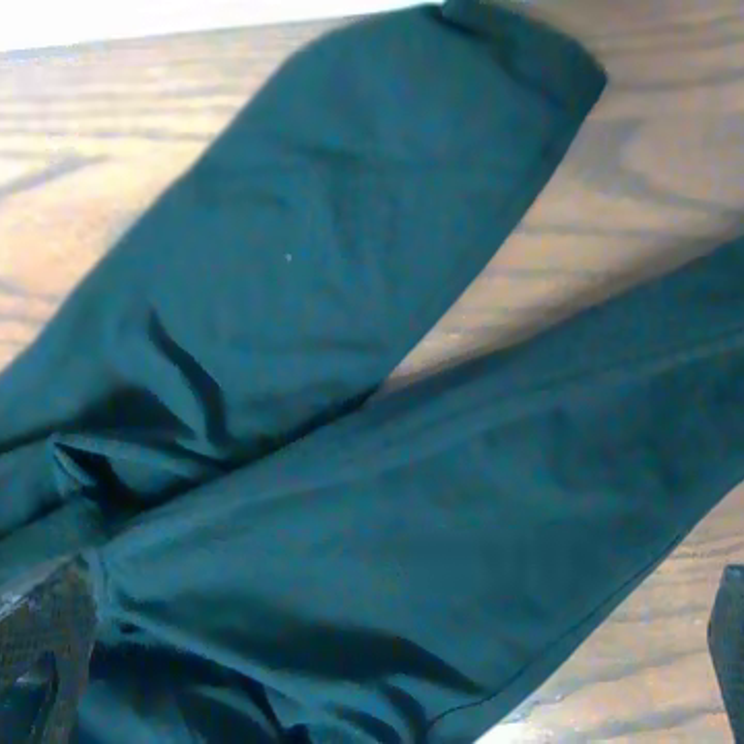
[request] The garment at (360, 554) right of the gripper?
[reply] no
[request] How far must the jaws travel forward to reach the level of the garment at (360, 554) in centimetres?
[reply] 17.4
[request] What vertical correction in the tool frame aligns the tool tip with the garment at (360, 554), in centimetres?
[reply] down 13.5
